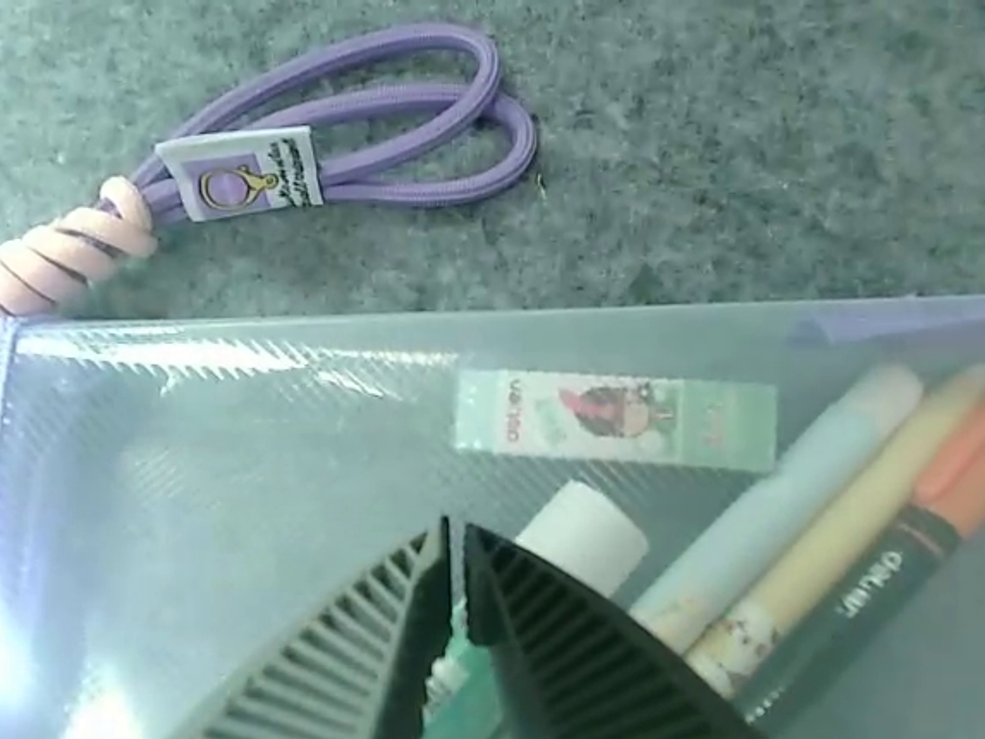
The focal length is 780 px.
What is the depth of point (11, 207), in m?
0.17
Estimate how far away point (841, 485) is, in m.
0.15
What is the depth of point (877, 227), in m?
0.18
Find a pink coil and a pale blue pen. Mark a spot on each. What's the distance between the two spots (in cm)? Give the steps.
Pink coil: at (36, 270), depth ≈ 15.2 cm
Pale blue pen: at (700, 585), depth ≈ 14.9 cm
Offset across the image ≈ 14.2 cm
Depth offset = 15.2 - 14.9 = 0.3 cm
Distance = √(offset across the image² + depth offset²) = √(14.2² + 0.3²) = 14.2 cm
